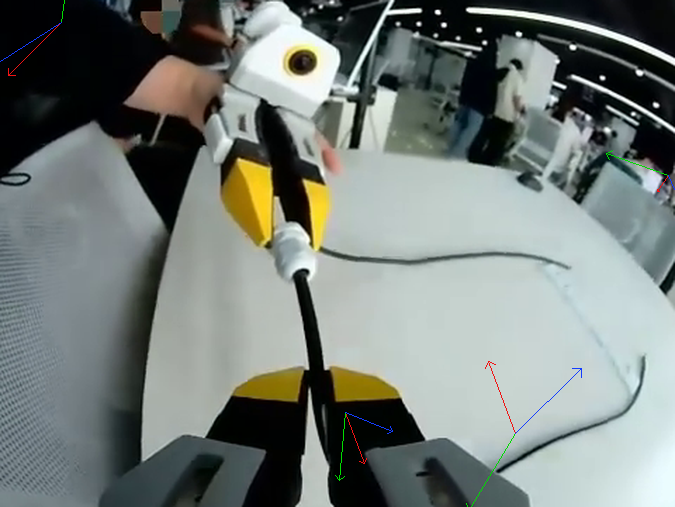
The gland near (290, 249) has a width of 2.0 centimetres.
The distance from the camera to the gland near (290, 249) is 15.0 centimetres.
